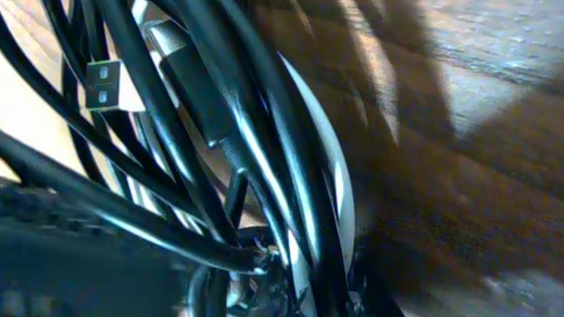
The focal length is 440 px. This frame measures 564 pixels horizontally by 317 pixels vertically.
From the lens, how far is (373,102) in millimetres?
75

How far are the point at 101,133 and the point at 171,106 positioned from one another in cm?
5.4

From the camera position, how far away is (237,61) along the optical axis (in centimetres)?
7.3

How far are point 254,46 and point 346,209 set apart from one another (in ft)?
0.110

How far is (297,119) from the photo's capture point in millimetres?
73

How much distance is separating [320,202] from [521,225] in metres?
0.031

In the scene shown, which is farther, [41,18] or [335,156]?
[41,18]

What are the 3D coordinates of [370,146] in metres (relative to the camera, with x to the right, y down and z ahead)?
(0.017, -0.002, 0.081)

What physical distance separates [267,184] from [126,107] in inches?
1.78

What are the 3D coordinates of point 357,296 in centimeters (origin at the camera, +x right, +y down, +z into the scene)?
(1.3, 2.3, 7.6)

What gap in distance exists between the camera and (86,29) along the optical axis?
0.127 metres

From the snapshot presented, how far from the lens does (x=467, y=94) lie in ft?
0.199

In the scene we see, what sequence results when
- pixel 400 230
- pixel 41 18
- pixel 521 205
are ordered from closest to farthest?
pixel 521 205 < pixel 400 230 < pixel 41 18

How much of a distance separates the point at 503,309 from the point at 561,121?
3.6 cm

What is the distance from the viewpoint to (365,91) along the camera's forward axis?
76mm

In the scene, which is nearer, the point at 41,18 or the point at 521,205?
the point at 521,205

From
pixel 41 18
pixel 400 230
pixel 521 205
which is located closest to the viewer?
pixel 521 205

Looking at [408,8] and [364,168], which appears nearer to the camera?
[408,8]

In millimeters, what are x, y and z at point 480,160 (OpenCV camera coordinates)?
(29, 0, 63)

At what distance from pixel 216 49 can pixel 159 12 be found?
0.094 ft

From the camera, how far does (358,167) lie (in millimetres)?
86

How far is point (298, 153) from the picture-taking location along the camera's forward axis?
2.87 inches

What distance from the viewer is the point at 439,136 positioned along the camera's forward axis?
6.7 centimetres
